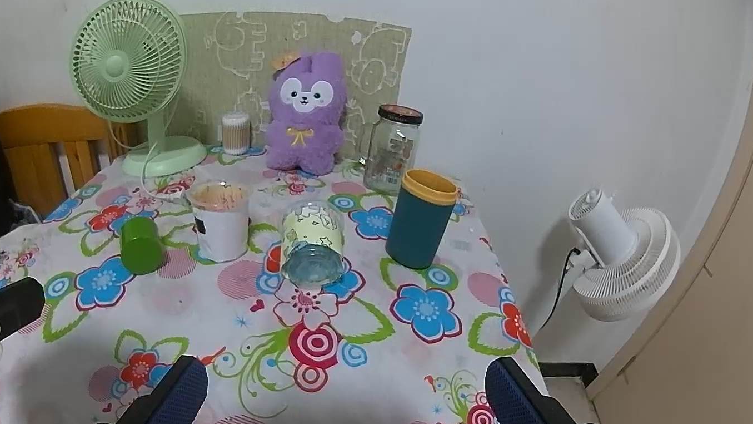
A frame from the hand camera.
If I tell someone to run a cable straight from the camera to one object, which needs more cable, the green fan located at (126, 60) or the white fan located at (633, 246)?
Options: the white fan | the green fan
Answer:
the white fan
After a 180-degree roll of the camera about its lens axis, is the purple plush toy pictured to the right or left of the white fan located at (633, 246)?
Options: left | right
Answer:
right
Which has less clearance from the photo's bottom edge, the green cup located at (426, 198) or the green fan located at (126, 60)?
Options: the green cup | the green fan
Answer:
the green cup
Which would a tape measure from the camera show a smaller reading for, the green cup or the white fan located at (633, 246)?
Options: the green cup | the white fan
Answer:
the green cup
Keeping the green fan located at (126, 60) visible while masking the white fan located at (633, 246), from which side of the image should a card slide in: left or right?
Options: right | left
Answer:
right
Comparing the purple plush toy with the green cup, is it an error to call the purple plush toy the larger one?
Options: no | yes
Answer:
no
